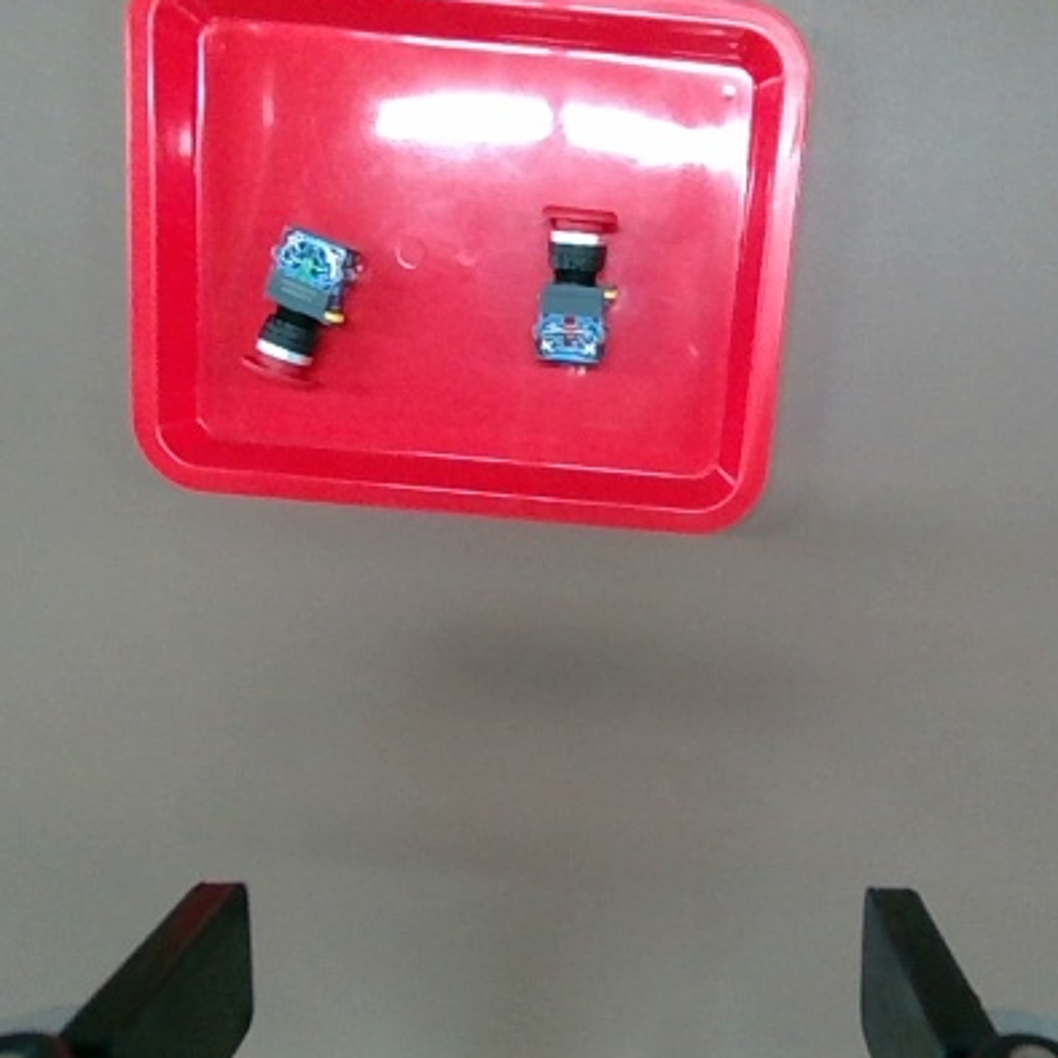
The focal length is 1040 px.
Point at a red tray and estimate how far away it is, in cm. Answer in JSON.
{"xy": [457, 439], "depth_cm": 57.0}
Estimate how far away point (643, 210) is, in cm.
54.4
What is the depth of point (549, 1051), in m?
0.66
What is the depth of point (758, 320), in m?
0.53
